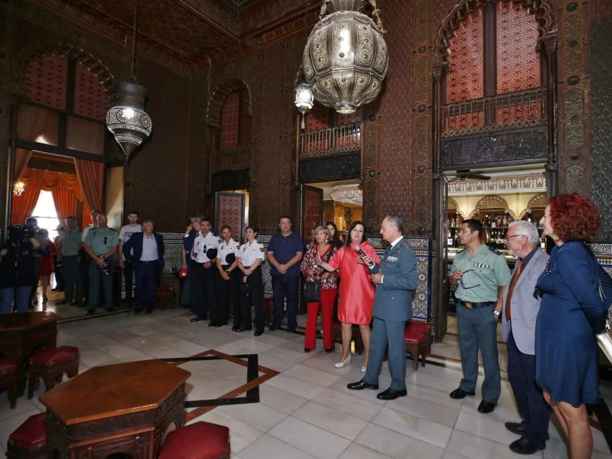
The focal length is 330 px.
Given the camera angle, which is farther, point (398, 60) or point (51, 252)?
point (51, 252)

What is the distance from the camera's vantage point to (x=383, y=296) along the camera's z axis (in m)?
3.14

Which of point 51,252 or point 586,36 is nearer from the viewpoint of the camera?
point 586,36

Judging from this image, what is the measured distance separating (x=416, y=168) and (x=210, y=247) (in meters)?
3.89

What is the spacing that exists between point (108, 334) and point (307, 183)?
4.49 m

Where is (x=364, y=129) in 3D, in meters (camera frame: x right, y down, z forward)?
(1.11, -1.90, 6.16)

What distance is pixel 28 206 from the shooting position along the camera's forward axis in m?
11.7

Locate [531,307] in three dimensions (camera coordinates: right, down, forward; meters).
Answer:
(1.63, 0.57, 2.31)

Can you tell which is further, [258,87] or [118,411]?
[258,87]

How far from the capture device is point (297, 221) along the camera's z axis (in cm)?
718

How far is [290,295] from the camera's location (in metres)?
5.48

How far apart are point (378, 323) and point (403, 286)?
48 centimetres

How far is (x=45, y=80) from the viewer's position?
6842 mm

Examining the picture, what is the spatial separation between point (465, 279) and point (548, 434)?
130 centimetres

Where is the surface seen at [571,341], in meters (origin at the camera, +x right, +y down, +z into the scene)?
(1.48, 0.62, 1.77)

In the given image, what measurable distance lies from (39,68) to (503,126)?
28.4 feet

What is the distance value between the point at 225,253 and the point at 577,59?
5.99 metres

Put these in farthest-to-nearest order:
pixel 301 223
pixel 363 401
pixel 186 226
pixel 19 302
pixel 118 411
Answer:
1. pixel 186 226
2. pixel 301 223
3. pixel 19 302
4. pixel 363 401
5. pixel 118 411

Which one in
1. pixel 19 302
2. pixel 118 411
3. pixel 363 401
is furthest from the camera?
pixel 19 302

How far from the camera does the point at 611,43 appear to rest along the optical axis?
4.22m

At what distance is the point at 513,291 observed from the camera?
2.45m

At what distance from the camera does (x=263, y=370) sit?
3.85m

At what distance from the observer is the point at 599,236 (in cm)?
417
